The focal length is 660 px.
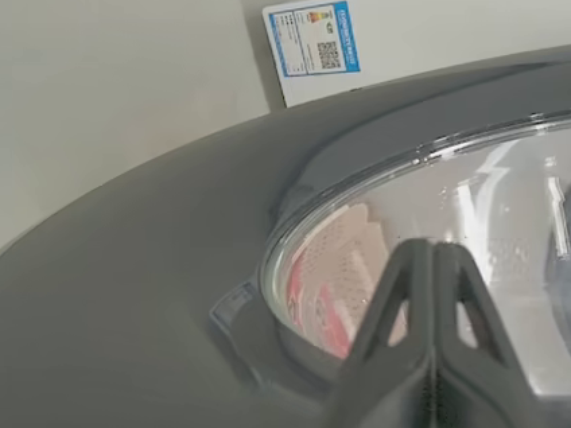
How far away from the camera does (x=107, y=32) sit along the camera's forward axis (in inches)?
24.43

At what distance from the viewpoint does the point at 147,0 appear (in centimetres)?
65.1

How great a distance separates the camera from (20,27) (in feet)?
1.860

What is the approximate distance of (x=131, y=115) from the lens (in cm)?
63.2

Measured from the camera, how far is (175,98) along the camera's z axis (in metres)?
0.665

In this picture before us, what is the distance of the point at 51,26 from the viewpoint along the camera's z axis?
586mm

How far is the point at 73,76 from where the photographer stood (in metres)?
0.594
